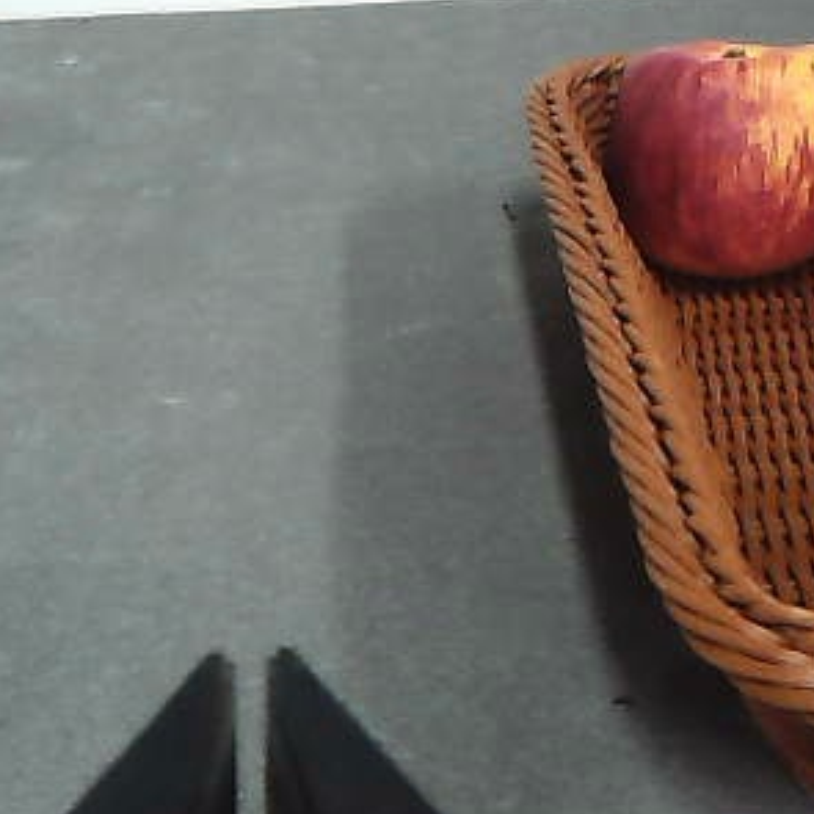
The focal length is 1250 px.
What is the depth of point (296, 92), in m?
0.606
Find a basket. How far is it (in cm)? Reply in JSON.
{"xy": [779, 407], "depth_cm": 33.6}
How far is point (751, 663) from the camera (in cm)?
19.9
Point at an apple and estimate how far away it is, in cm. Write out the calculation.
Position in the image: (732, 131)
Edges: (722, 277), (735, 43)
Apparent size = √((735 − 722)² + (277 − 43)²) = 234 px
Real size ≈ 6.8 cm
Depth = focal length × real size ÷ apparent size = 1250 × 6.8 ÷ 234 = 36.3 cm
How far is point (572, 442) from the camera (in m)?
0.346
